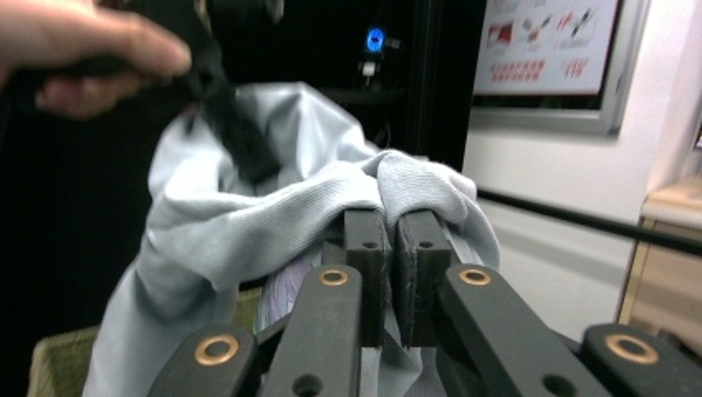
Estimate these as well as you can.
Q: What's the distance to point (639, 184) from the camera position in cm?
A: around 115.4 centimetres
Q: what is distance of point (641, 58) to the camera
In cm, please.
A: around 111.1 centimetres
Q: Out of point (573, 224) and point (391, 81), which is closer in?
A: point (573, 224)
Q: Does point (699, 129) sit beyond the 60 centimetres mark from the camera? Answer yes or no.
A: yes
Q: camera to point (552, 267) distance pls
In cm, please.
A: around 141.6 centimetres
